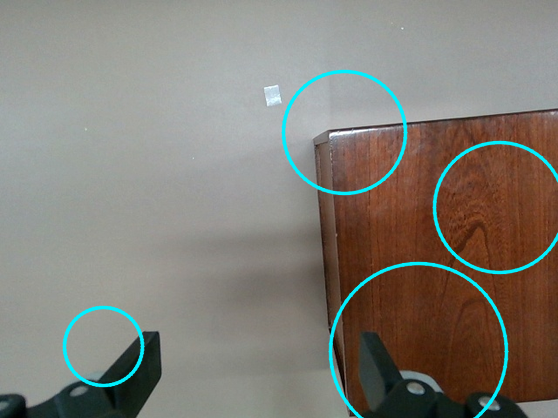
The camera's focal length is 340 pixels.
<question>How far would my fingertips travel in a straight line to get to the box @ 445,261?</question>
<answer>28.5 centimetres</answer>
